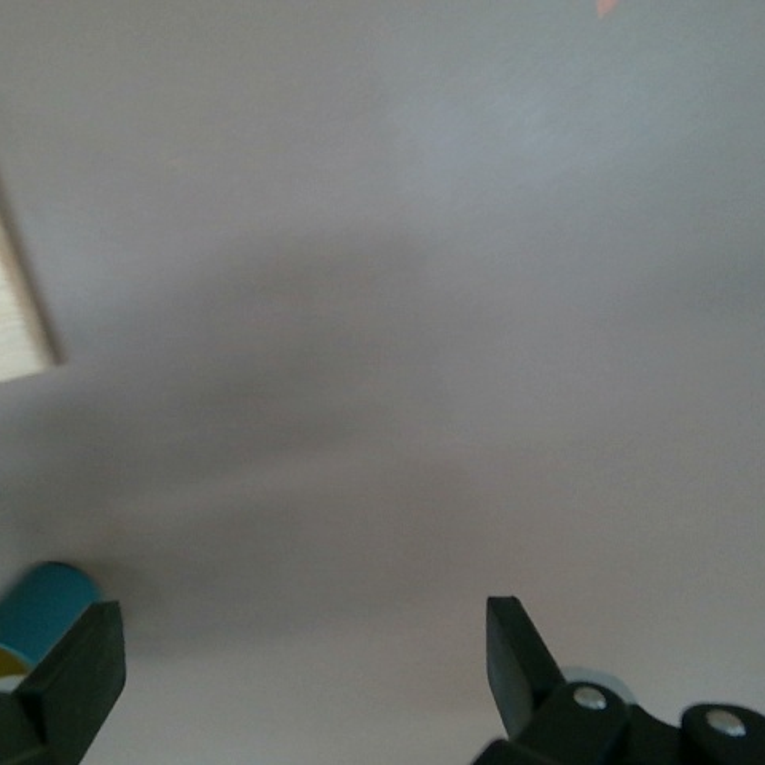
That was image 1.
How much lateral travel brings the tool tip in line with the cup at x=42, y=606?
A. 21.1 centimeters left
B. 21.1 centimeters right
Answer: A.
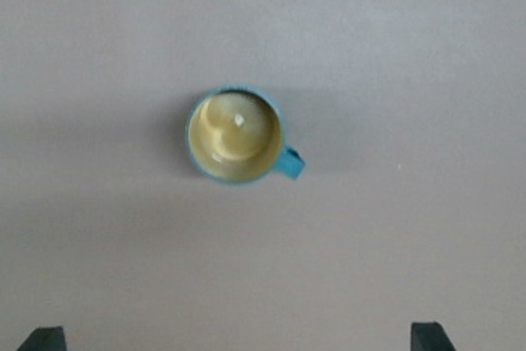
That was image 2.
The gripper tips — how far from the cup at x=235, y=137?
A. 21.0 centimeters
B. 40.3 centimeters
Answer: B.
